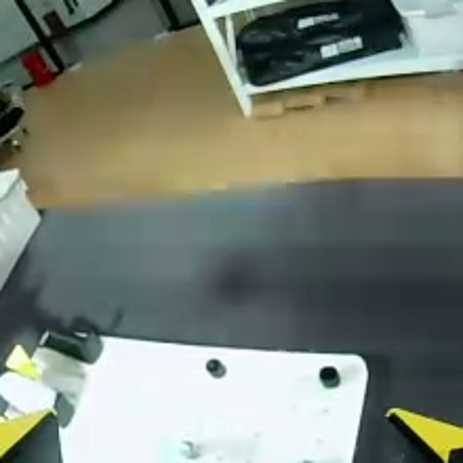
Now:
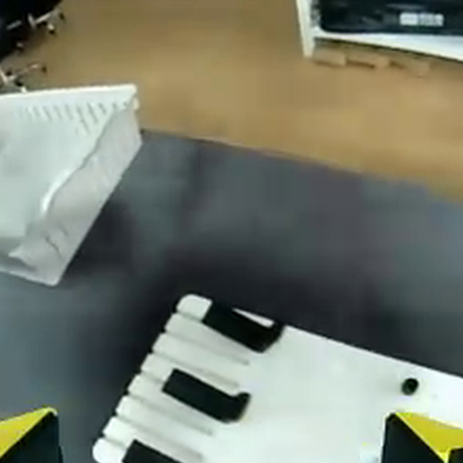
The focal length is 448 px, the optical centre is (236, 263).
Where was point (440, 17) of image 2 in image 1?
[359, 39]
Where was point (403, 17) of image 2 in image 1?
[323, 51]
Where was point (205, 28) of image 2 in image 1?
[153, 113]
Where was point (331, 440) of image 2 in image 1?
[149, 430]
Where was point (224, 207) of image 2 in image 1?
[87, 254]
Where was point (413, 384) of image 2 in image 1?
[221, 363]
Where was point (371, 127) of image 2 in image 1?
[316, 164]
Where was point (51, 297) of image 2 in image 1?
out of view
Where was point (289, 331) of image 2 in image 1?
[120, 341]
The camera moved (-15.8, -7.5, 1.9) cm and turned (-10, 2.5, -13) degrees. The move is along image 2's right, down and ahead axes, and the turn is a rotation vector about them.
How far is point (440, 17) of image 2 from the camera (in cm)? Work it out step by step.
In image 1: (359, 39)
Lens distortion: too large to triangulate
Estimated depth ≈ 151.3 cm
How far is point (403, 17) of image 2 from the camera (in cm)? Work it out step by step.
In image 1: (323, 51)
Lens distortion: too large to triangulate
Estimated depth ≈ 156.6 cm
